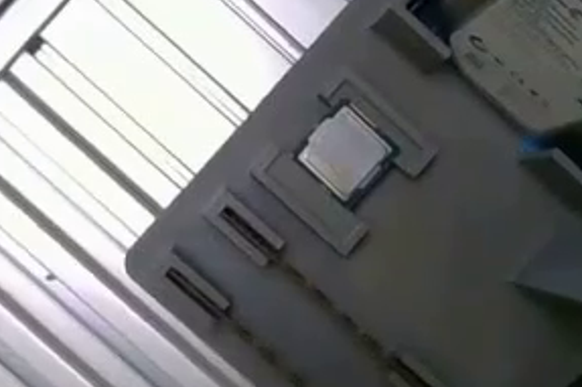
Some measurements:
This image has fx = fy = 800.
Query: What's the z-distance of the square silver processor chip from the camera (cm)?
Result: 36.0 centimeters
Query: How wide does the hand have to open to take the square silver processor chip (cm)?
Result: 3.5 centimeters
